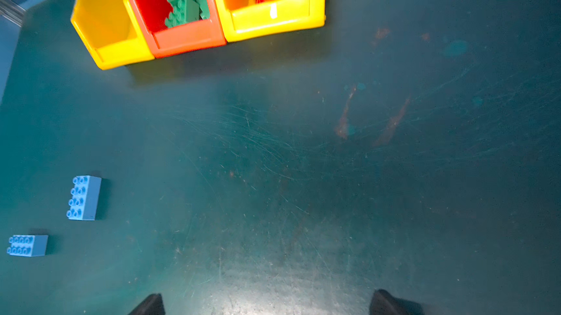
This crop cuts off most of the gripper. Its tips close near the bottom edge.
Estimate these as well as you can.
[request] Tell me which way, left or right, the TCP should go for the studded blue brick seen at 85,191.
[reply] left
[request] How much distance separates the camera from the studded blue brick seen at 85,191? [centimeters] Leave out the unit.
[reply] 33.3
[request] I need to know whether the yellow bin seen at 250,19 is less than 10 centimeters from the hand's fingertips. (yes/no)
[reply] no
